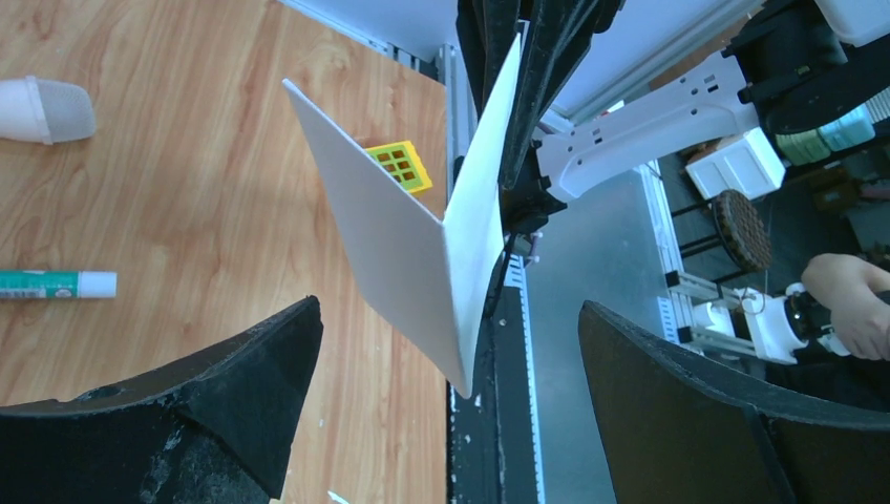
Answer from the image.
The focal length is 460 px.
the green-and-white glue stick z distance from camera: 308 mm
the green-and-white glue stick L/R: left
